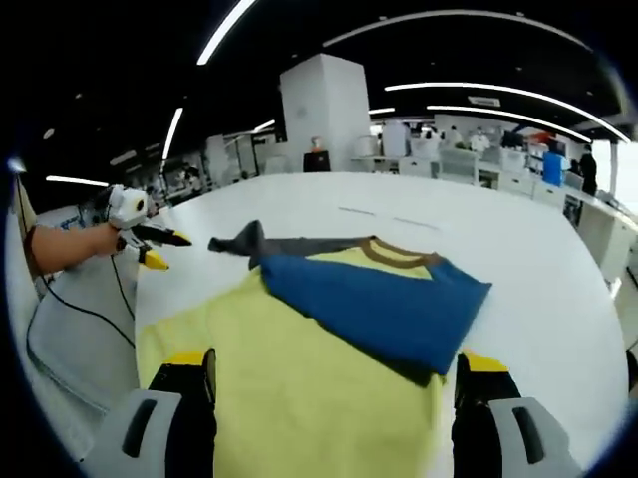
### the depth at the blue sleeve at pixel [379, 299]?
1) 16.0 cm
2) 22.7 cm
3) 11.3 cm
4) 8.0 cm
2

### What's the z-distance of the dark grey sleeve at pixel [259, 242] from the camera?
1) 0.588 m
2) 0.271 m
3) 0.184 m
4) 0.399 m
4

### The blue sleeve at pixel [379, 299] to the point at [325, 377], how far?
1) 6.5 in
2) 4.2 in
2

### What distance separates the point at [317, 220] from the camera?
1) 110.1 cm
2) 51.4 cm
2

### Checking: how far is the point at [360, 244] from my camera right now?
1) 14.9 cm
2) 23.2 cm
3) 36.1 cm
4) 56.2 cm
3

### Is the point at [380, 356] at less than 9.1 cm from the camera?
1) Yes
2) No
2

